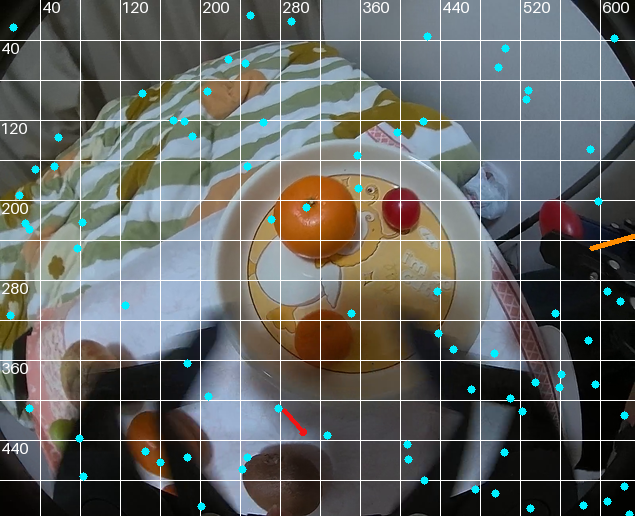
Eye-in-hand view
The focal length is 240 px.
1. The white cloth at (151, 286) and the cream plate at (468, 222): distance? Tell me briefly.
It's about 11.0 inches.
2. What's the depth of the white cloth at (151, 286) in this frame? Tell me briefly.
Its depth is about 7.4 inches.
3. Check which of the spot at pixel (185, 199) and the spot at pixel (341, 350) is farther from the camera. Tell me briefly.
Farther: the spot at pixel (185, 199)
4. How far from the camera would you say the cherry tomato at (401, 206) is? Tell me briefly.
Around 6.8 inches.
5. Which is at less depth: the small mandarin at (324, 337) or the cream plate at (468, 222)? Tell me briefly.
The small mandarin is nearer.
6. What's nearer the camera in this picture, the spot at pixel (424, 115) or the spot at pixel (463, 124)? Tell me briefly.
Going with the spot at pixel (424, 115).
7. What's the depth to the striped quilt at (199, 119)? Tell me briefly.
The depth is 20.0 inches.
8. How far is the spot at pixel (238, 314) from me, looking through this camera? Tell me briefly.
Estimated at 6.0 inches.
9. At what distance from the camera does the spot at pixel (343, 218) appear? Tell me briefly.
The depth is 6.1 inches.
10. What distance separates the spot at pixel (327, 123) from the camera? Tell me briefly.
Depth: 17.4 inches.
